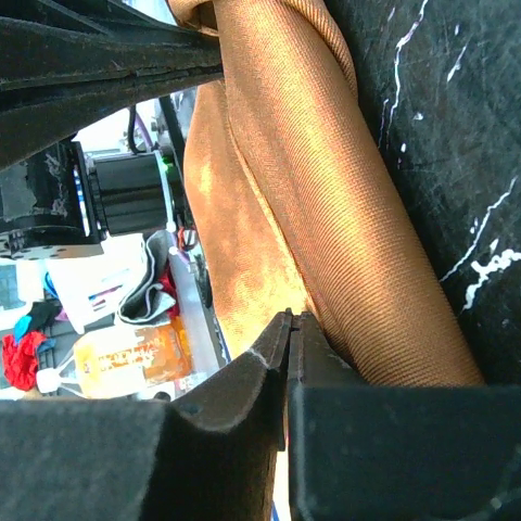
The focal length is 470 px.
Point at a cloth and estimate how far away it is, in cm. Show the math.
Location: (18, 352)
Edges: (13, 385), (25, 335)
Span in the image = √((25 - 13)² + (385 - 335)²) = 51 px
Physical span ≈ 22.6 cm
Distance = focal length · physical span / span in the image = 470 · 22.6 / 51 = 208.3 cm
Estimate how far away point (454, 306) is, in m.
0.087
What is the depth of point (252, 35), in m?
0.109
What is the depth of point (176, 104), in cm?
36.3
